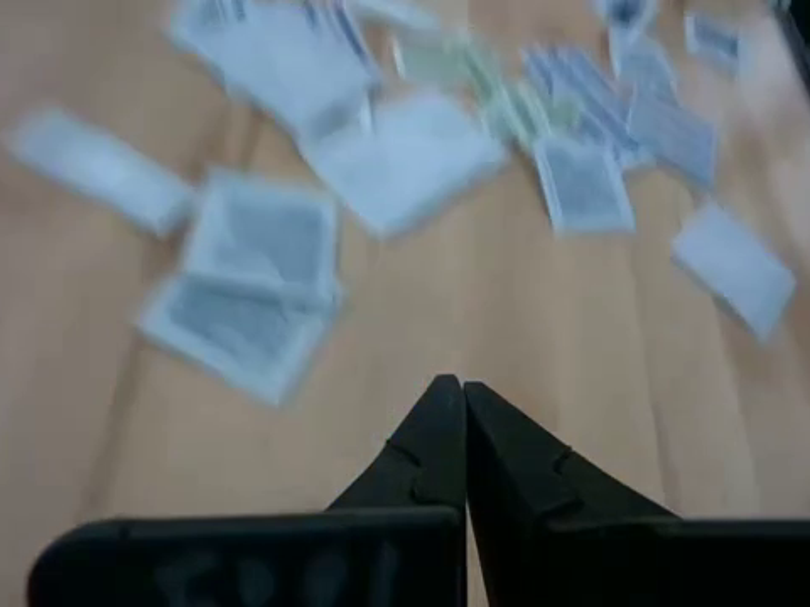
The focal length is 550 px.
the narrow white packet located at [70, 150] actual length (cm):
6.4
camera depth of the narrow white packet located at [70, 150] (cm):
18.7
